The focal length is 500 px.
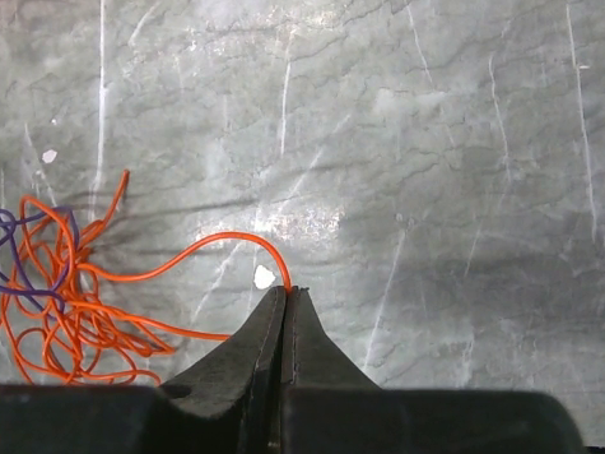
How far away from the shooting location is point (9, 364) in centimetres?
25.9

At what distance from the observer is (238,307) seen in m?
0.20

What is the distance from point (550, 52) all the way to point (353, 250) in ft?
0.29

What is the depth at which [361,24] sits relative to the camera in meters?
0.16

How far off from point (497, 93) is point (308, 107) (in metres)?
0.06

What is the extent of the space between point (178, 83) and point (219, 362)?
128 millimetres

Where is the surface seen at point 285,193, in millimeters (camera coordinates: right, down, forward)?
(-6, -12, 184)

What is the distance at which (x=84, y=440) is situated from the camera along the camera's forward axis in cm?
3.1

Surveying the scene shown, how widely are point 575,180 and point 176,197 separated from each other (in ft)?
0.47

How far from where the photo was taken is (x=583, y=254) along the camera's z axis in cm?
15.8

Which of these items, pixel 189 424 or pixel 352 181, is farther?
pixel 352 181

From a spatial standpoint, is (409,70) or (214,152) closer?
(409,70)

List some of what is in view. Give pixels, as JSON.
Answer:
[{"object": "orange cable", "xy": [66, 304]}]

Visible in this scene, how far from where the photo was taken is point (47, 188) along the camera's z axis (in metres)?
0.22

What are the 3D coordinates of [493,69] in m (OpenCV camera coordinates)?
(0.058, -0.048, 0.152)

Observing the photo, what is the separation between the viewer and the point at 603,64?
0.468 ft

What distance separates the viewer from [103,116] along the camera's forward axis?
0.20m

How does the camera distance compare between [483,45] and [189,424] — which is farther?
[483,45]
